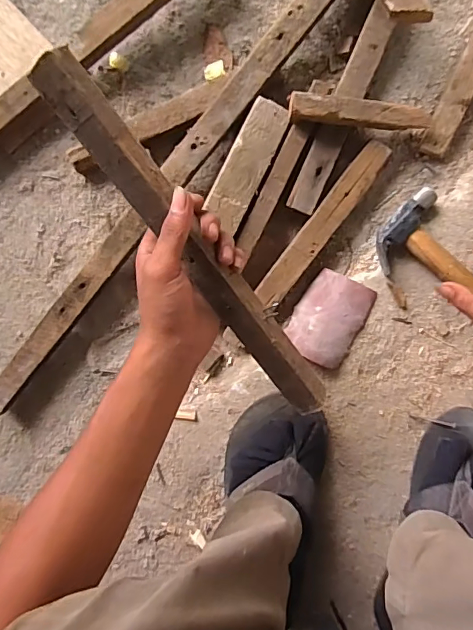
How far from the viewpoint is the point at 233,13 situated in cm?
49.3

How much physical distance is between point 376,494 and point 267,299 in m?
0.257

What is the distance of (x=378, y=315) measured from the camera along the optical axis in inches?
19.24

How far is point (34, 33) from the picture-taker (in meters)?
0.518

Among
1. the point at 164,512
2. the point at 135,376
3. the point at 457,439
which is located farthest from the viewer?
the point at 164,512

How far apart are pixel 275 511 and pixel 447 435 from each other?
207mm

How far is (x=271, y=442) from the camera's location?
0.496m

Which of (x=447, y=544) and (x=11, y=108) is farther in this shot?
(x=11, y=108)

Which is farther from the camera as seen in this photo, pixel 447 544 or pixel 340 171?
pixel 340 171

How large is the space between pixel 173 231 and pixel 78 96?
11.0cm

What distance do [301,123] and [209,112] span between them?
0.329ft

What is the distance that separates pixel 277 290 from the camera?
1.659ft

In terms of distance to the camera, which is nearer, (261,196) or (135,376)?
(135,376)

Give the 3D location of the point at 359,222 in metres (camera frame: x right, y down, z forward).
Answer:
(0.141, -0.106, 0.499)

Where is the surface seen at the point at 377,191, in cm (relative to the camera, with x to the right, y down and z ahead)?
(15.9, -14.0, 49.0)

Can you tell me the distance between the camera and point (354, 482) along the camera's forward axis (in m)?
0.522

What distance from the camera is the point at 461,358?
0.480 meters

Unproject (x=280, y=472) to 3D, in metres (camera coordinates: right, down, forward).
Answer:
(0.048, 0.165, 0.481)

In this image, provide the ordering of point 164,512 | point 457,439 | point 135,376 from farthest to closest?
point 164,512 > point 457,439 > point 135,376

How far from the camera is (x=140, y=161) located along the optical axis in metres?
0.322

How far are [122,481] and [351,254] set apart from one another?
0.330 meters

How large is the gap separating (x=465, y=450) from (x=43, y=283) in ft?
1.704

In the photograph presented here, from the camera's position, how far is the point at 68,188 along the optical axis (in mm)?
543
